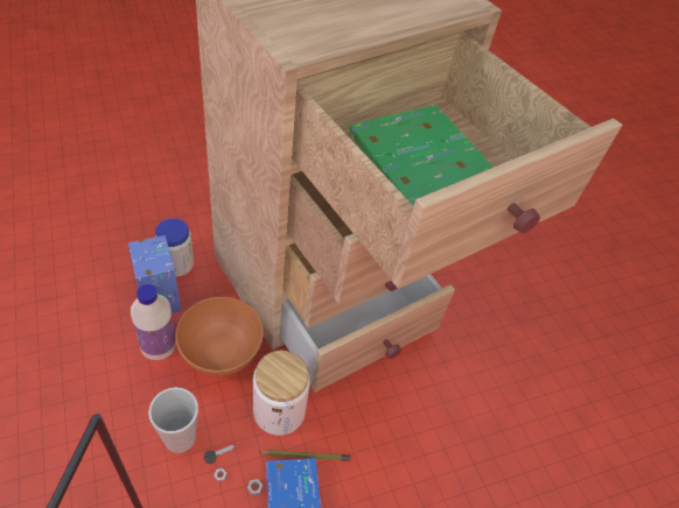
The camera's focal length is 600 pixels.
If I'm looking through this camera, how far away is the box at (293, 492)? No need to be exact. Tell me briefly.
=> 86 centimetres.
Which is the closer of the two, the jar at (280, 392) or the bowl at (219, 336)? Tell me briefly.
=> The jar, by the look of it.
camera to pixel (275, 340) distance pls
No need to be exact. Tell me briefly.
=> Close to 101 centimetres.
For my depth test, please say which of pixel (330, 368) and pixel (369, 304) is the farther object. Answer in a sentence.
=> The more distant is pixel (369, 304).
